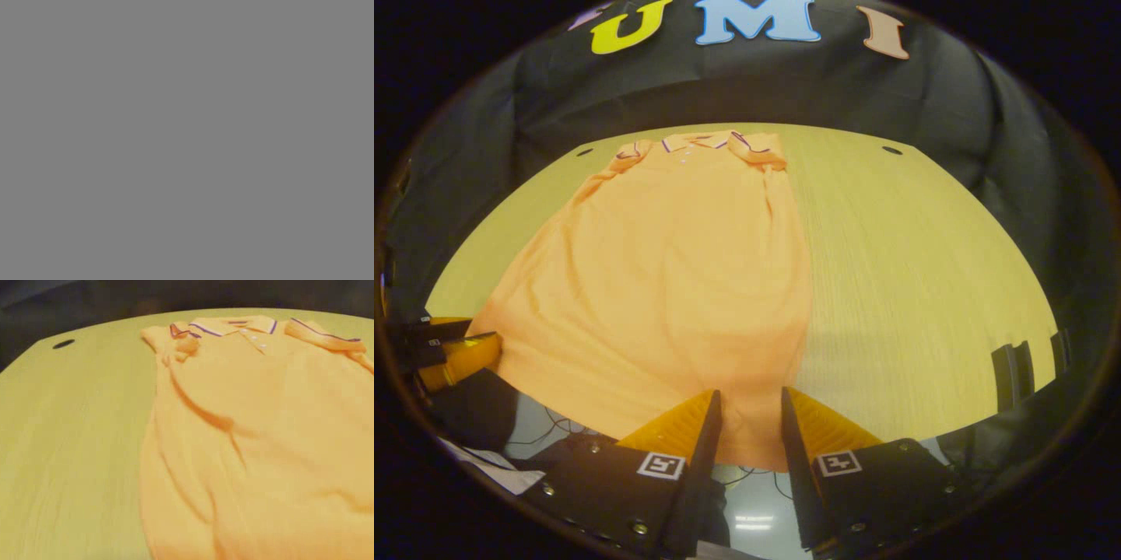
<question>What is the depth value of the wooden table near (32, 507)?</question>
<answer>approximately 209 millimetres</answer>
<question>Let me know how far beyond the spot at (311, 412) the spot at (139, 410) sits along the viewing direction.</question>
<answer>approximately 45 millimetres</answer>
<question>What's the camera depth reading for the orange polo shirt near (304, 479)?</question>
<answer>approximately 196 millimetres</answer>
<question>Would you say the spot at (78, 347) or the spot at (61, 466) is farther from the camera?</question>
<answer>the spot at (78, 347)</answer>
<question>Going by depth from the camera, is the spot at (230, 518) the nearer one relative to the spot at (129, 432)? Write 1 for yes and 0 for no.</question>
<answer>1</answer>
<question>Please tell me the depth of the spot at (160, 541) as seen from the camera.</question>
<answer>approximately 166 millimetres</answer>
<question>Now find how far the orange polo shirt near (304, 479) is from the spot at (78, 347).</question>
<answer>approximately 587 millimetres</answer>
